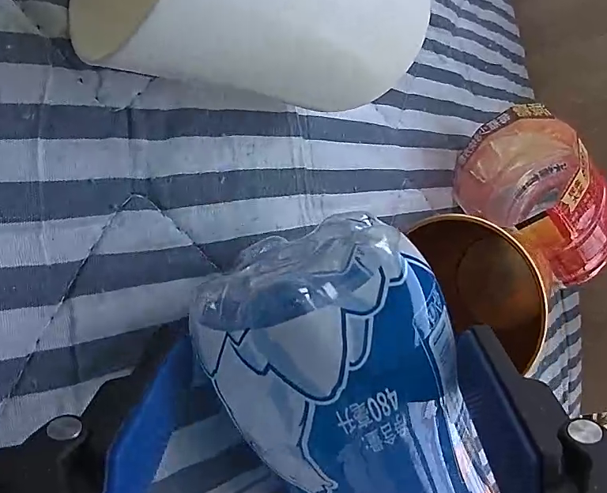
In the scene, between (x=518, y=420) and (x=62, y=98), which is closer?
(x=518, y=420)

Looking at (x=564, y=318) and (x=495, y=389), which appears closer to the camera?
(x=495, y=389)

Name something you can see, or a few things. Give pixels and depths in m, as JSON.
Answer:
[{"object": "blue bottle", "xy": [360, 415], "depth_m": 0.102}]

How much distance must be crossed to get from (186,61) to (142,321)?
6.7 centimetres

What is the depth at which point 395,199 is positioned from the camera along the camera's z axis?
0.722 feet

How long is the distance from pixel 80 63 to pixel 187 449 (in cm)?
11.1

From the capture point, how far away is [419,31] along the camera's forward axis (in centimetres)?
13.8

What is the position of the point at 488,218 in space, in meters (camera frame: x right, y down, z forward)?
(0.099, -0.014, 0.248)

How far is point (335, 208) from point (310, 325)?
3.67 inches

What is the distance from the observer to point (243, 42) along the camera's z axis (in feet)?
0.34

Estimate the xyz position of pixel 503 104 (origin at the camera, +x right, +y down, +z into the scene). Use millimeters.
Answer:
(159, -111, 352)

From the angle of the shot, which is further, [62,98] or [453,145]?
[453,145]

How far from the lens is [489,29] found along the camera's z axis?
0.36 metres

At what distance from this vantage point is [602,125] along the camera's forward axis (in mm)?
406

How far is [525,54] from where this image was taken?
1.459 feet

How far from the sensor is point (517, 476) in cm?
7.5

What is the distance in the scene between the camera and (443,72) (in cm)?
28.3

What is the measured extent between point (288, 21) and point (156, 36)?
31 millimetres
